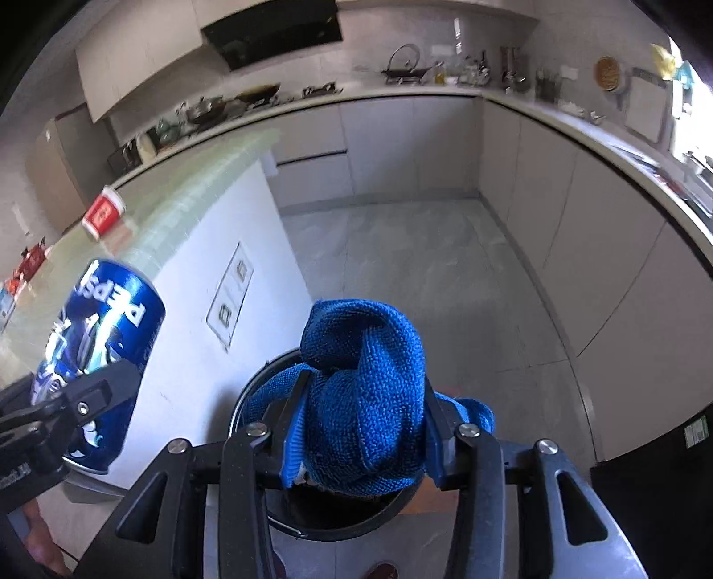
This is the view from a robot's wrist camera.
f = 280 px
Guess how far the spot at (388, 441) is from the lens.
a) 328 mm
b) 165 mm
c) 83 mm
c
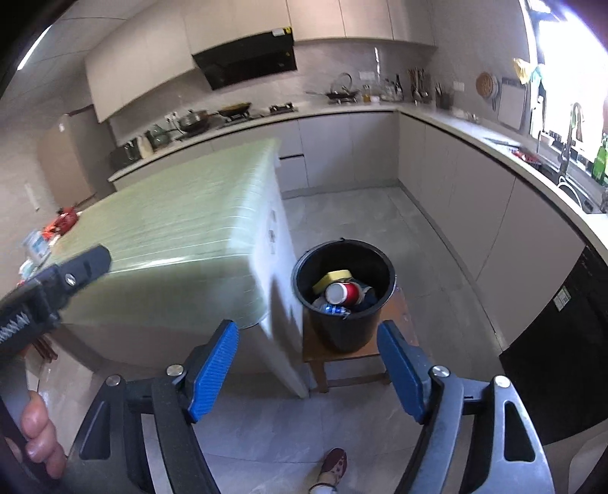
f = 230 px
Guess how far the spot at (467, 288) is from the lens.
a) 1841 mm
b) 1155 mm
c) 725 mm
b
